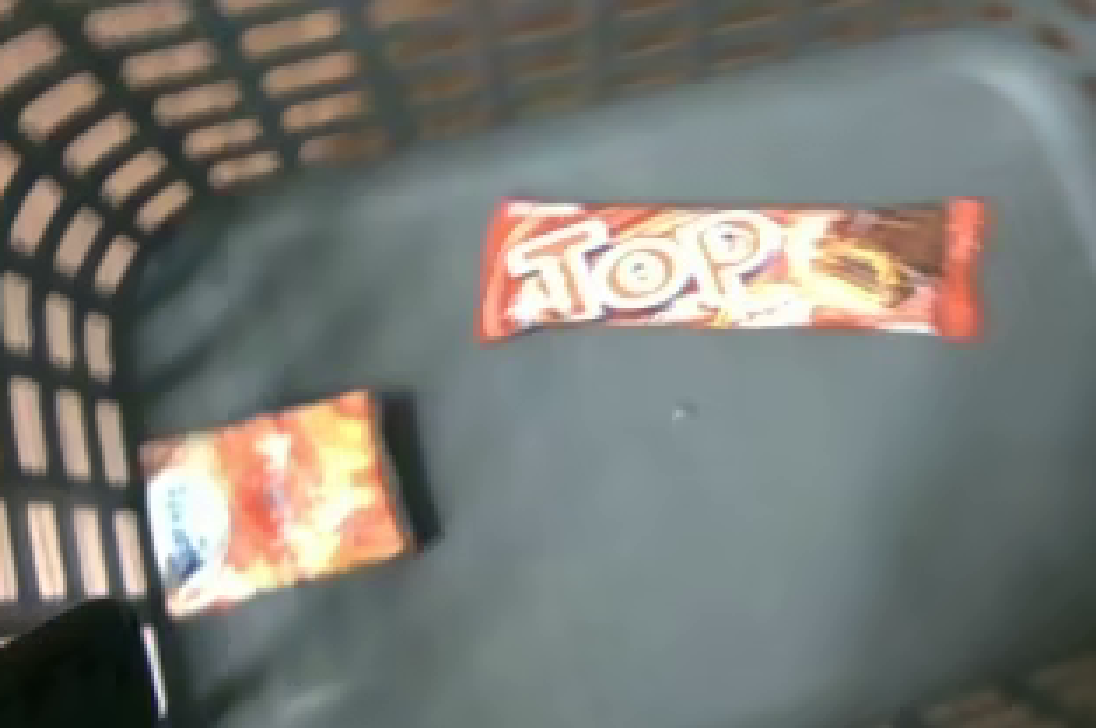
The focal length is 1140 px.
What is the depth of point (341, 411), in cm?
35.7
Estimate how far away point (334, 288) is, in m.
0.40
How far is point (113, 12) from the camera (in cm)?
29.2
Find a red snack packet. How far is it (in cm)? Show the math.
Pixel: (586, 264)
Opposite edges: (484, 269), (975, 269)
Apparent span = 975 - 484 = 491 px
Physical span ≈ 17.4 cm
Distance from the camera = focal length * physical span / apparent span = 1140 * 17.4 / 491 = 40.4 cm
